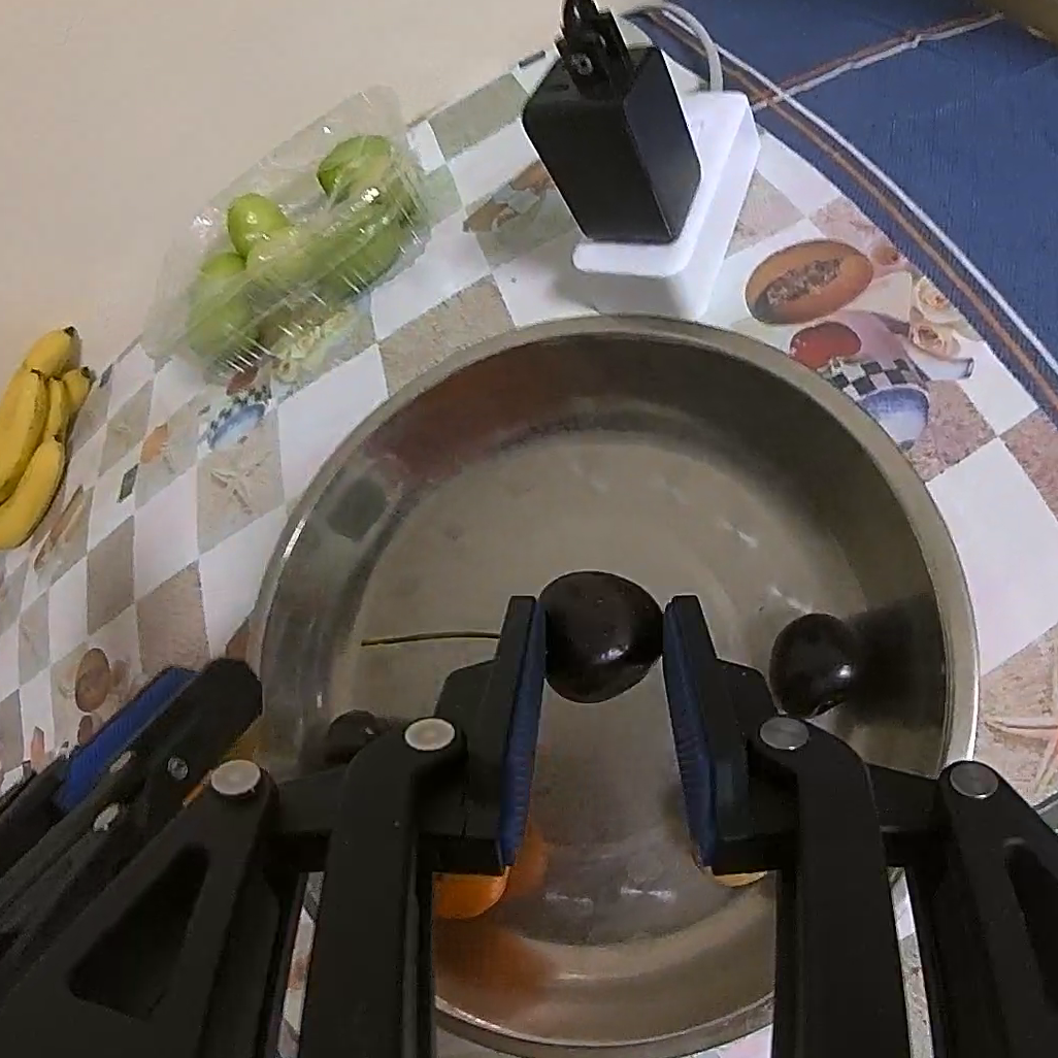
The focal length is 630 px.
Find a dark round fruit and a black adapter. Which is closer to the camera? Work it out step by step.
Dark round fruit: at (601, 617), depth ~ 12.2 cm
Black adapter: at (607, 128), depth ~ 17.4 cm
Comparison: 12.2 < 17.4
Closer: dark round fruit
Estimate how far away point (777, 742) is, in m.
0.074
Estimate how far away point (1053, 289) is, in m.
0.190
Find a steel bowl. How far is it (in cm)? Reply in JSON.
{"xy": [676, 458], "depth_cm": 21.1}
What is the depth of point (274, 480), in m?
0.278
